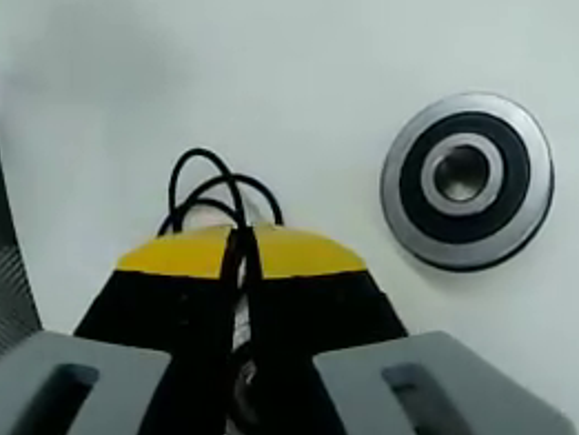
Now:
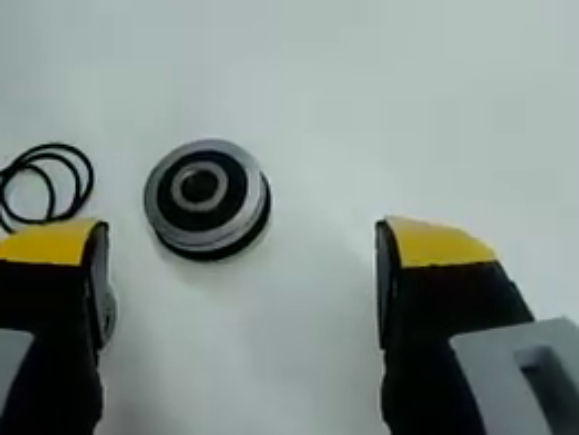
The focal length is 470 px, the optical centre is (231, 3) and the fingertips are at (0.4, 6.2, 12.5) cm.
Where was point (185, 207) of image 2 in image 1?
[449, 211]
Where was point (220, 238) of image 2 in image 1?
[509, 243]
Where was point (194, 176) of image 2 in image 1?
[448, 160]
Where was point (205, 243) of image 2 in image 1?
[488, 254]
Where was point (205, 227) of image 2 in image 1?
[484, 233]
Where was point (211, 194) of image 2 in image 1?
[484, 183]
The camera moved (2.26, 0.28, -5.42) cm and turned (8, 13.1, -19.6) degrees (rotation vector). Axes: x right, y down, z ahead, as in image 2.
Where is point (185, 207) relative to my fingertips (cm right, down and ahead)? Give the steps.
In image 1: (449, 211)
Lens distortion: too large to triangulate
Estimated depth ≈ 14.0 cm
Right of the camera ≈ -1.5 cm
Down from the camera ≈ 6.5 cm
Offset = (right, down, depth) − fingertips = (-1.5, 6.5, 14.0) − (0.4, 6.2, 12.5) = (-1.9, 0.3, 1.5) cm
Between the fingers? maybe
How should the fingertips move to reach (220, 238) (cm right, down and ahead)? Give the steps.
In image 1: (509, 243)
Lens distortion: too large to triangulate
Estimated depth ≈ 13.1 cm
Right of the camera ≈ -0.3 cm
Down from the camera ≈ 7.2 cm
Offset = (right, down, depth) − fingertips = (-0.3, 7.2, 13.1) − (0.4, 6.2, 12.5) = (-0.7, 1.0, 0.6) cm
Between the fingers? maybe
